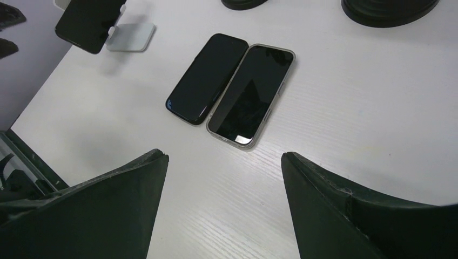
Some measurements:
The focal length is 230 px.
In camera coordinates, the dark phone @ (89,17) has a depth of 0.402 m.
Relative to my fingers, the dark phone @ (89,17) is on my left.
